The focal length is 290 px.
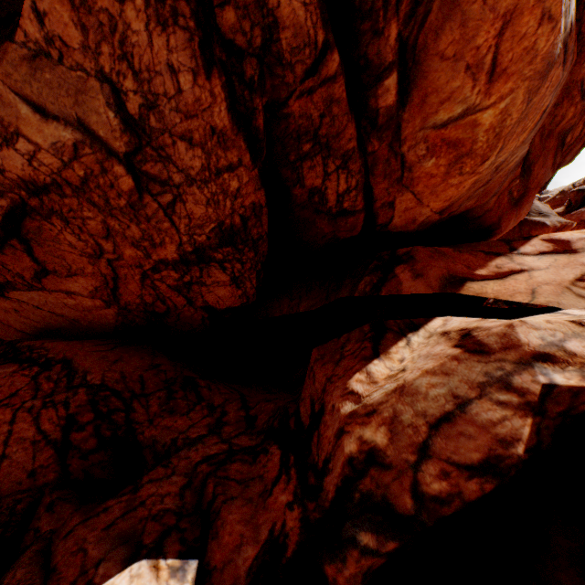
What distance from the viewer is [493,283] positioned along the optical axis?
19.5ft

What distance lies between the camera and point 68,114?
5605 mm

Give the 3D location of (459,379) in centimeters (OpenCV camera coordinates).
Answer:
(215, 112, 376)

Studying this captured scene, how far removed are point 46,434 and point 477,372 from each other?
746 cm

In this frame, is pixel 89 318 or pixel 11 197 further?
pixel 89 318

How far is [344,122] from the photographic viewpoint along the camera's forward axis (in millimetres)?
5691

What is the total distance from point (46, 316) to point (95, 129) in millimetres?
6001

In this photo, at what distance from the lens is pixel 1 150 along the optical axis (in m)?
5.62

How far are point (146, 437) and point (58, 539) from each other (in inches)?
69.9

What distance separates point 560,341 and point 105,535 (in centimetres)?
677

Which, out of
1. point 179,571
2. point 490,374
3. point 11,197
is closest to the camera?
point 490,374

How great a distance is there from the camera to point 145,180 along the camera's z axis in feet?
19.7

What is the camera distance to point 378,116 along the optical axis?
5824mm

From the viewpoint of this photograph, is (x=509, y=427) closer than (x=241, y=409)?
Yes

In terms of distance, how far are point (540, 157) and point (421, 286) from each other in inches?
203

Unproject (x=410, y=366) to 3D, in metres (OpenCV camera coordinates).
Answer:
(1.75, 1.08, 4.31)

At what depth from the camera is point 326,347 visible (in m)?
5.52

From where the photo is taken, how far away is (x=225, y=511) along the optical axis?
441 cm

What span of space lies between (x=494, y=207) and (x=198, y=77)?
783cm

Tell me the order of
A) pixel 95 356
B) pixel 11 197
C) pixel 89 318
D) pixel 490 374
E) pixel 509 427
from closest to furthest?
pixel 509 427, pixel 490 374, pixel 11 197, pixel 95 356, pixel 89 318

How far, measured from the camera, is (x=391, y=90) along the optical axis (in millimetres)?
5469

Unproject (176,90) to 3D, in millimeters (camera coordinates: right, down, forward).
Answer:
(-2037, -3566, 5152)

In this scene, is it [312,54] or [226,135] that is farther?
[226,135]
